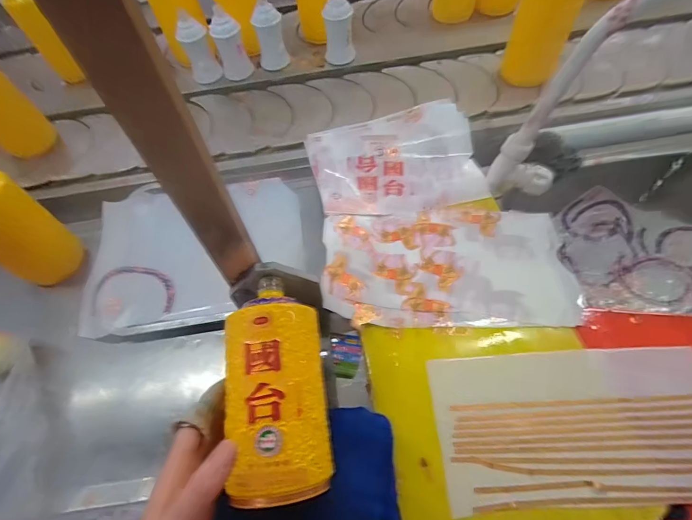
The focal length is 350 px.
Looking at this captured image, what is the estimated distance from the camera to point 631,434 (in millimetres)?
352

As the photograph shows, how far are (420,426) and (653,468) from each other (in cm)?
20.8

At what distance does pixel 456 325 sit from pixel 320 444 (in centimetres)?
22.2

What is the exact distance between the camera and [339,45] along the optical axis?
0.678 metres

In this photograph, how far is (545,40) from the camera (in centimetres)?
59.0

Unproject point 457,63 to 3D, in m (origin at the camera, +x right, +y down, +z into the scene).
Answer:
(0.217, -0.386, 0.695)

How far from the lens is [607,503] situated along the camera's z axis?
12.85 inches

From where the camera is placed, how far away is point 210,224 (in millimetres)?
303

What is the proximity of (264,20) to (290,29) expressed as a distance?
159 mm

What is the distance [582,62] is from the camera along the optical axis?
38.5 centimetres

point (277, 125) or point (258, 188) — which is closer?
point (258, 188)

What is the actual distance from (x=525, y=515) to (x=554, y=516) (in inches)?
1.01

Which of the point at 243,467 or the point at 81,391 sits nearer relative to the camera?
the point at 243,467

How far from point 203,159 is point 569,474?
1.412 ft

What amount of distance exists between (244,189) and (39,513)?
0.455m

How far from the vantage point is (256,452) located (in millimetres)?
267

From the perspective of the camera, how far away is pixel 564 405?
0.385 meters

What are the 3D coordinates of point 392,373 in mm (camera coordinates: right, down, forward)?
(53, 131, 410)

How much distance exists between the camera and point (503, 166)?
508 mm

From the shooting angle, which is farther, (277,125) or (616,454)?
(277,125)

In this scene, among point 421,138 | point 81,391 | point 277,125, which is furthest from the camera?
point 277,125

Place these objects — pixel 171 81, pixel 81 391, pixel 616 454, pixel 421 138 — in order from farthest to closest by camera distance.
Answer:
1. pixel 421 138
2. pixel 81 391
3. pixel 616 454
4. pixel 171 81

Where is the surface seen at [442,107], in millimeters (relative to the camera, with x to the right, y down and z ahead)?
(159, -253, 588)
